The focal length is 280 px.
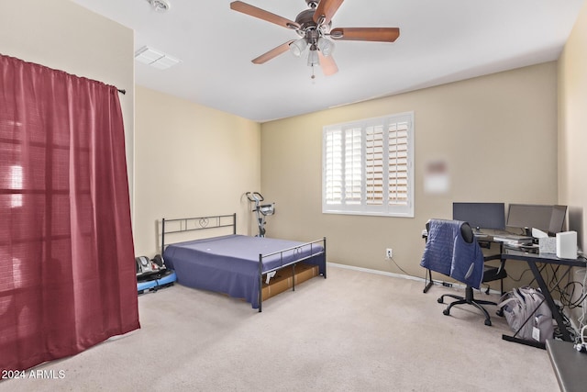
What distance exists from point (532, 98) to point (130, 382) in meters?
4.88

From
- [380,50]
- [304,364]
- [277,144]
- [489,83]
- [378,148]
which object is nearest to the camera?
[304,364]

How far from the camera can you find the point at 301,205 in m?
5.40

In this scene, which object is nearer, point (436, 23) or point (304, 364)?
point (304, 364)

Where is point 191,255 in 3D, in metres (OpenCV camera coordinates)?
(-1.39, 0.81, 3.76)

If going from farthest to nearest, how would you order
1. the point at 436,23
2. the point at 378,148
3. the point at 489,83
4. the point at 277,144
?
the point at 277,144
the point at 378,148
the point at 489,83
the point at 436,23

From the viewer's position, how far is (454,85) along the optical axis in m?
3.81

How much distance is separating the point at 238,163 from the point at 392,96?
306cm

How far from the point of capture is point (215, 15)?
240cm

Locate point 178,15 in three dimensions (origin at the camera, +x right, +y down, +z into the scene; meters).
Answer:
(-1.00, -1.57, 2.40)

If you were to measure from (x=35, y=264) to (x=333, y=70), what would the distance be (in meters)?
2.92

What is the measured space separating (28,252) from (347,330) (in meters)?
2.65

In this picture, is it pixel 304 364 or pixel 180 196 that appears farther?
pixel 180 196

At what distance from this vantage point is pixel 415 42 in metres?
2.83

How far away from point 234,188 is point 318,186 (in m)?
1.67

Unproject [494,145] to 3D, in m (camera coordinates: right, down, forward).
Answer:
(2.57, -0.64, 3.54)

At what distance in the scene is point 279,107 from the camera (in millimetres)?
4992

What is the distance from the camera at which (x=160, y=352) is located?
225cm

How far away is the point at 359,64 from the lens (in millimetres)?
3305

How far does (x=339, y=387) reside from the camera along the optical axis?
73.0 inches

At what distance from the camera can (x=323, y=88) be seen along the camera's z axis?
407 centimetres

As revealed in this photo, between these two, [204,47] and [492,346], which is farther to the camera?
[204,47]

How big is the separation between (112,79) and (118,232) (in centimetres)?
142
